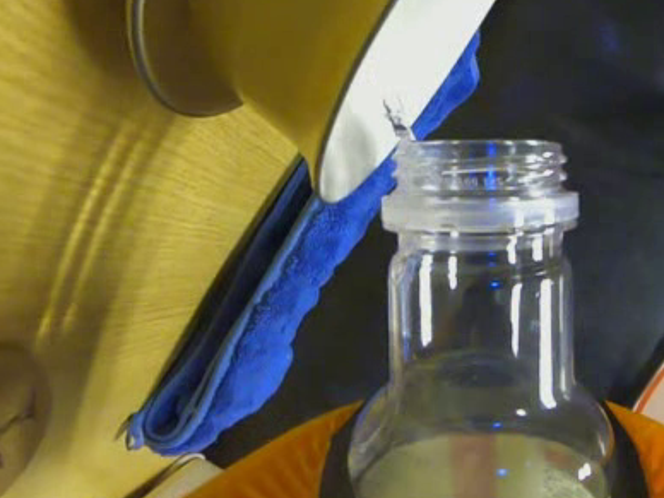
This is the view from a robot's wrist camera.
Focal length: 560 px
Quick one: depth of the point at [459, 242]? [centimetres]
Approximately 10.2 centimetres.
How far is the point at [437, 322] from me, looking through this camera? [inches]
Estimated at 4.3 inches.
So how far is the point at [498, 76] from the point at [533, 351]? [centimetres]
Approximately 49.0 centimetres.
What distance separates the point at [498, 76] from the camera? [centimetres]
Roughly 51.9 centimetres.
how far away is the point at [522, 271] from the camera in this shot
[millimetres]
101 millimetres.
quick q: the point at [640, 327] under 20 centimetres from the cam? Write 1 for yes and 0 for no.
0
